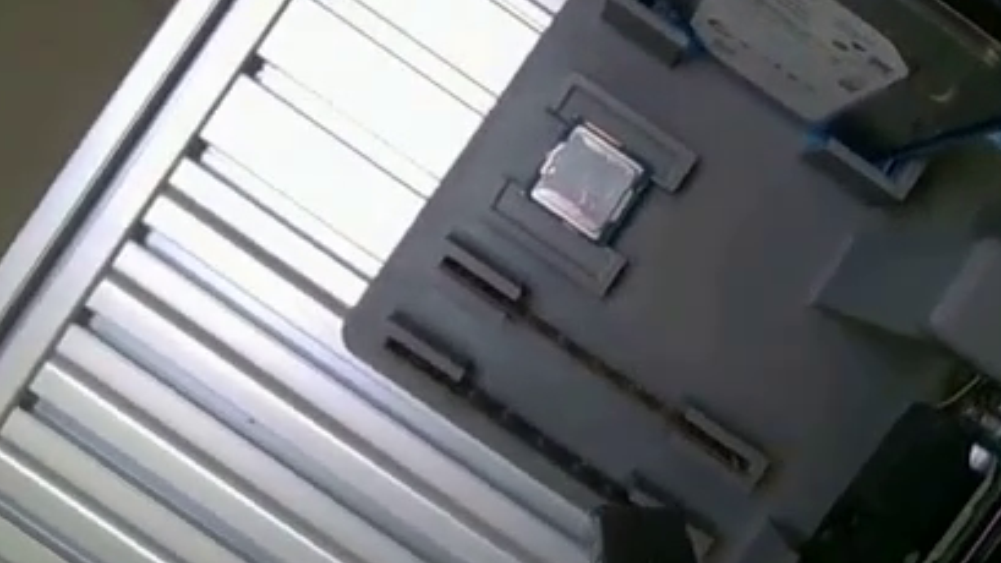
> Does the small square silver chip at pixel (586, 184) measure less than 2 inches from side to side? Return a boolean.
true
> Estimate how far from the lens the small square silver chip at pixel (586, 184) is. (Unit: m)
Approximately 0.358 metres.
